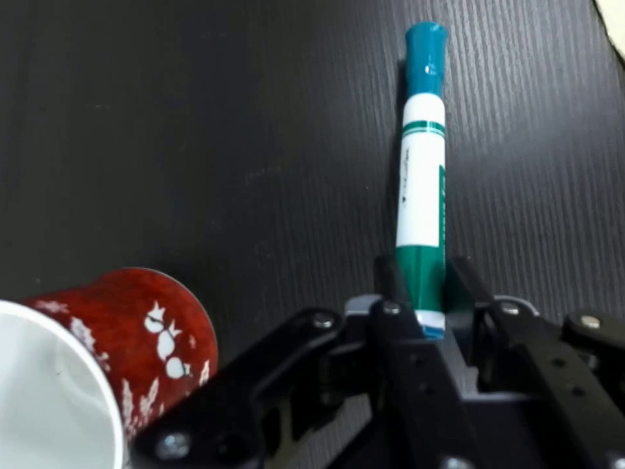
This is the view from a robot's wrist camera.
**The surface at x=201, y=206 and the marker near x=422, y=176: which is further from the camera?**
surface at x=201, y=206

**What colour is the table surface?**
Black or very dark brown

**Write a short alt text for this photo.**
A black robotic gripper reaches toward a marker on a dark table, with a patterned mug off to the left.

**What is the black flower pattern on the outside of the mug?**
The pattern on the outside of the mug isn't black; it is white, with bird-like and leafy shapes.

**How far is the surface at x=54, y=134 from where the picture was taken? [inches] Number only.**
10.0

